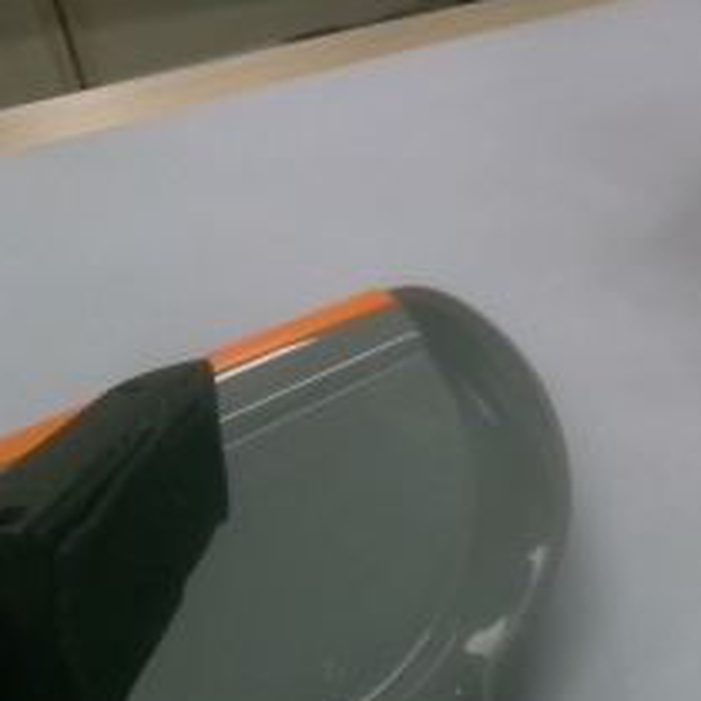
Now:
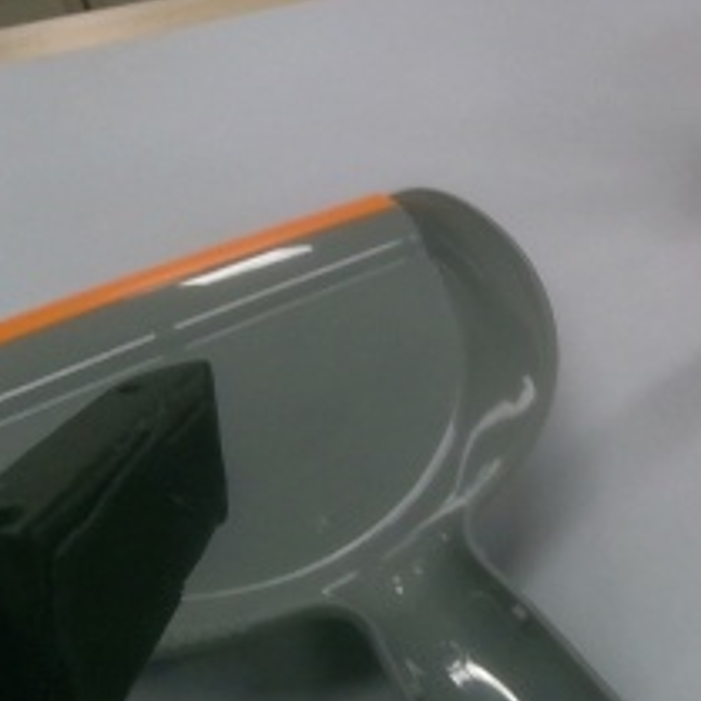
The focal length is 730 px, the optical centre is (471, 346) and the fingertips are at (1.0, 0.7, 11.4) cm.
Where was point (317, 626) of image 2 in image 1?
out of view
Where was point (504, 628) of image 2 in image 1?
out of view
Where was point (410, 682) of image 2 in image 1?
out of view
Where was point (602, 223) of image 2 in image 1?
[600, 313]
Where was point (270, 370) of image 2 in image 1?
[277, 484]
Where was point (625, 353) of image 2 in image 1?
[634, 456]
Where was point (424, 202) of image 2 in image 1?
[420, 299]
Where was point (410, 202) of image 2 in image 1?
[407, 299]
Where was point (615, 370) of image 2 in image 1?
[625, 475]
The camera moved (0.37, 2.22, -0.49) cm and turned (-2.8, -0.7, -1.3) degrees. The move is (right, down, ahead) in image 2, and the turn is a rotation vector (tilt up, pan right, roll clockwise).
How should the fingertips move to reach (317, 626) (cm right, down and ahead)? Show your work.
In image 1: out of view, so can't triangulate
Estimated depth ≈ 16.1 cm
Right of the camera = (x − centre x) × depth / focal length = (317 − 471) × 16.1 / 730 = -3.4 cm
Down from the camera = (y − centre y) × depth / focal length = (626 − 346) × 16.1 / 730 = 6.2 cm
From the fingertips = (right, down, depth) − fingertips = (-3.4, 6.2, 16.1) − (1.0, 0.7, 11.4) = (-4.4, 5.5, 4.7) cm
Would closing now pinch that exact spot? no
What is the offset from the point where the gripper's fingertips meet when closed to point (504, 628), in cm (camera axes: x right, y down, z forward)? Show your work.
In image 1: out of view, so can't triangulate
Estimated depth ≈ 16.0 cm
Right of the camera = (x − centre x) × depth / focal length = (504 − 471) × 16.0 / 730 = 0.7 cm
Down from the camera = (y − centre y) × depth / focal length = (628 − 346) × 16.0 / 730 = 6.2 cm
From the fingertips = (right, down, depth) − fingertips = (0.7, 6.2, 16.0) − (1.0, 0.7, 11.4) = (-0.3, 5.5, 4.6) cm
Would closing now pinch that exact spot? no
